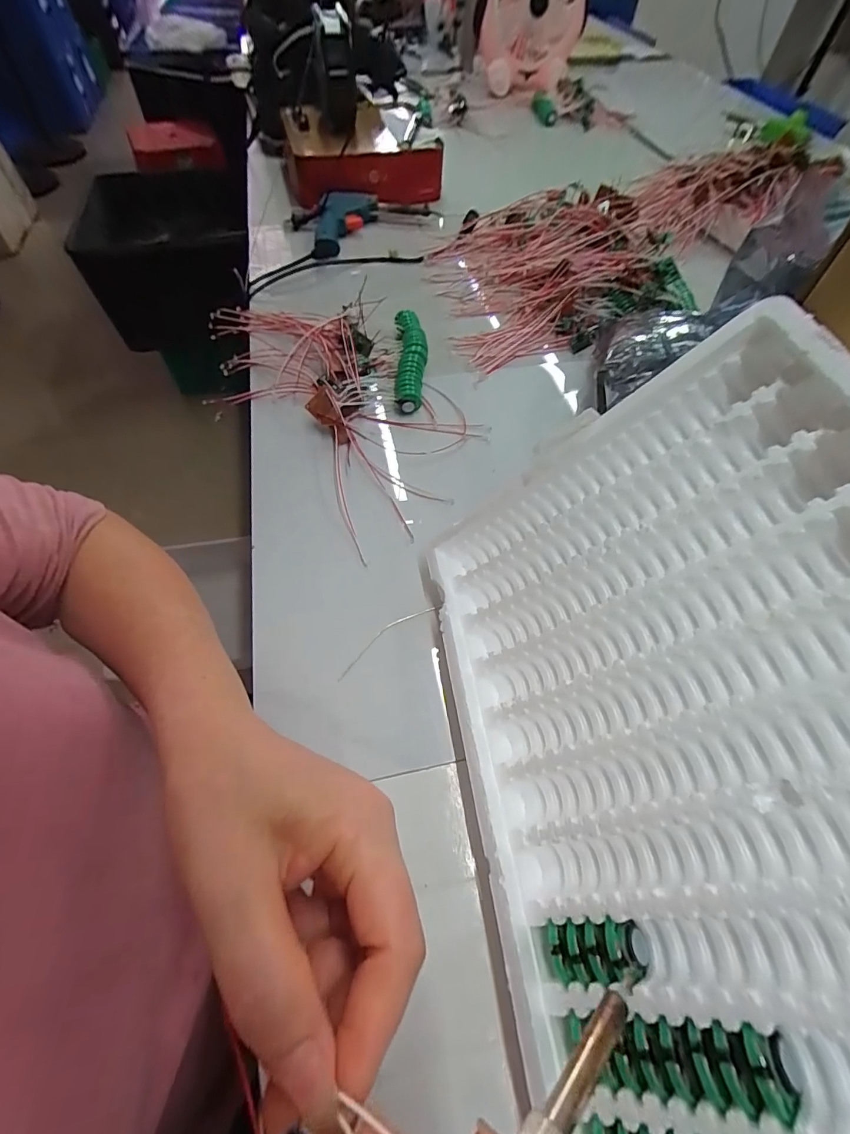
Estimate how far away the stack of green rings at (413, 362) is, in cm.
50.1
